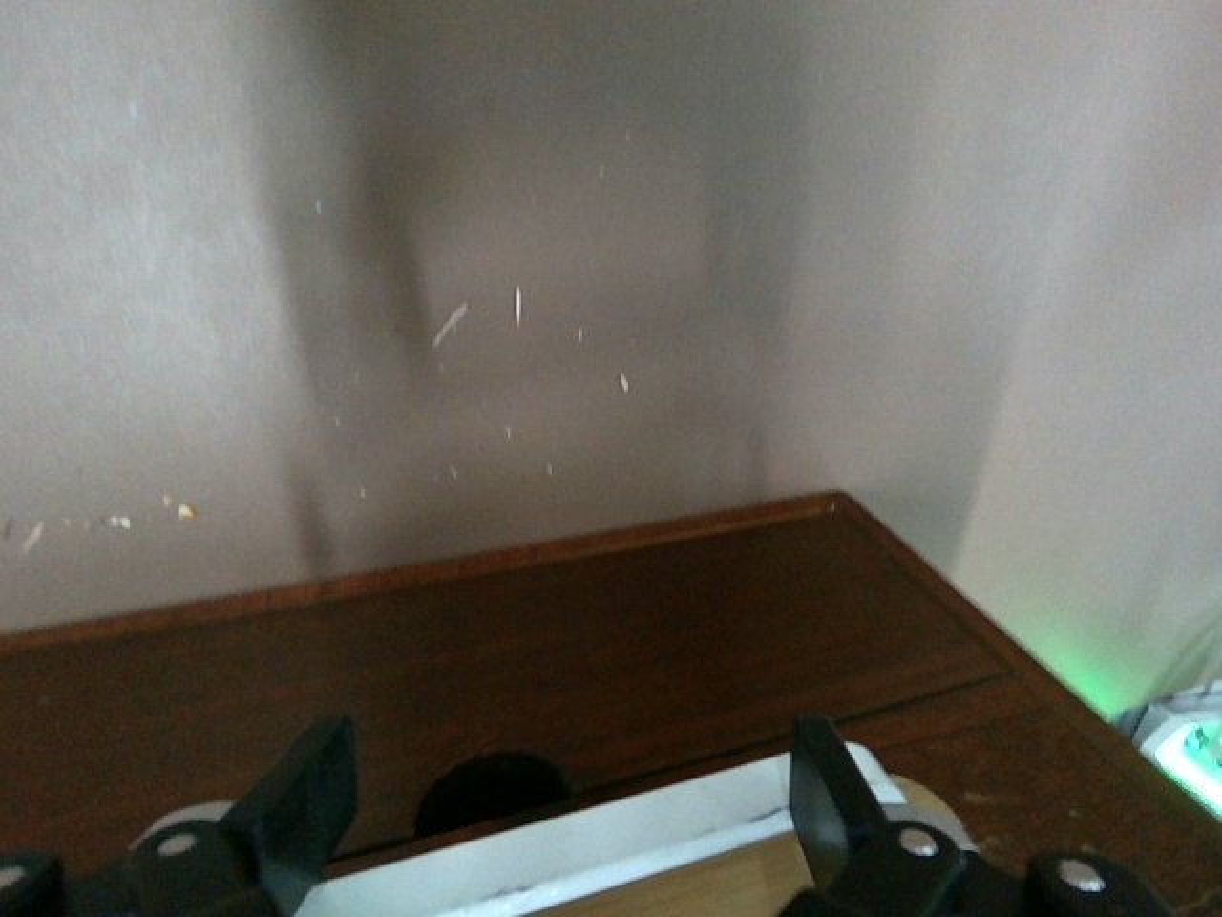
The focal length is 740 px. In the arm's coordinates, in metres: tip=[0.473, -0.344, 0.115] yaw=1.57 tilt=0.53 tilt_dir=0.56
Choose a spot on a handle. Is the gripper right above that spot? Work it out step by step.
Handle: at (632, 835)
Spot straight below the gripper: (570, 746)
Gap right in the image: about 0.006 m
Gap up in the image: about 0.001 m
Image right, in the arm's axes = (cos(yaw), sin(yaw)) = (cos(1.57), sin(1.57)) = (0.001, 1.000)
Image up, in the arm's axes = (-sin(yaw), cos(yaw)) = (-1.000, 0.001)
Move = gap right * image right + gap up * image up = 0.006 * (0.001, 1.000) + 0.001 * (-1.000, 0.001) = (-0.001, 0.006) m
Goal = tip + move = (0.473, -0.344) + (-0.001, 0.006) = (0.472, -0.338) m
Distance to move = sqrt((-0.001)^2 + 0.006^2) = 0.006 m
Lined up (within 0.02 m)? 0.006 < 0.02, so yes
